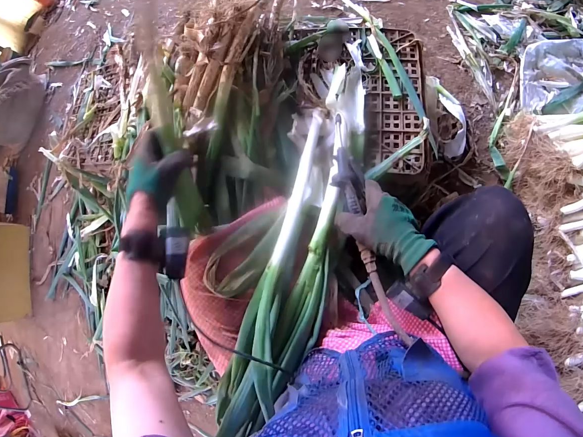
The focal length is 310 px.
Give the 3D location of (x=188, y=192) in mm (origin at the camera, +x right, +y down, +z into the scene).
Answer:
(-161, -42, 460)

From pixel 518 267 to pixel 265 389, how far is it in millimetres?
379

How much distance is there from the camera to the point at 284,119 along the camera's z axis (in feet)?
2.07

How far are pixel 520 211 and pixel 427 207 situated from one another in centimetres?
43.0

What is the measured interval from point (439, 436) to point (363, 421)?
0.07 m

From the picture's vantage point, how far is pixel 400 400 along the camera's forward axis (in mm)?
234

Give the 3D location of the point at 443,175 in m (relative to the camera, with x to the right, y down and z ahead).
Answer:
(0.433, -0.127, 0.794)

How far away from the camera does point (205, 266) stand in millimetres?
443

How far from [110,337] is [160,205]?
0.19m

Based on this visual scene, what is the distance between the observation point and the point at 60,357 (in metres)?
1.18

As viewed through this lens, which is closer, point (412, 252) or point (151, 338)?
point (151, 338)

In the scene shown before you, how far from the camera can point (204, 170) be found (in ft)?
1.99

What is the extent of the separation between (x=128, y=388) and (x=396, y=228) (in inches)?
15.09

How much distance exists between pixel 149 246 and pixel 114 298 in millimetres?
83

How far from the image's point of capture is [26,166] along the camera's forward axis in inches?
52.06

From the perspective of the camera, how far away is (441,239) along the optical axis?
16.92 inches

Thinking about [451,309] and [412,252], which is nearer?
[451,309]

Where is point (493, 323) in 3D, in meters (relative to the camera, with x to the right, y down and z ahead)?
(0.249, 0.124, 0.300)

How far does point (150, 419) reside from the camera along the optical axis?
0.698ft

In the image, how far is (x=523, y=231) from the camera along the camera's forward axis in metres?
0.33
